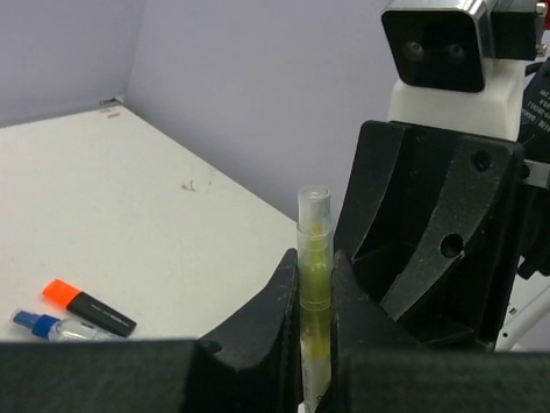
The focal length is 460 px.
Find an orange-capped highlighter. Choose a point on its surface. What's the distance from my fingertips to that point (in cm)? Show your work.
Where the fingertips would meet: pixel (315, 282), depth ~ 14.8 cm
Orange-capped highlighter: pixel (63, 296), depth ~ 50.4 cm
Ahead = object depth - fingertip depth = 50.4 - 14.8 = 35.6 cm
Right of the fingertips ~ -30.3 cm
Down from the fingertips ~ 7.5 cm
Total distance = sqrt(ahead**2 + right**2 + down**2) = sqrt(35.6**2 + (-30.3)**2 + 7.5**2) = 47.3 cm
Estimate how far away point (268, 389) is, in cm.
6.2
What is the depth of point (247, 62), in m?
0.831
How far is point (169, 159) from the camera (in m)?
0.830
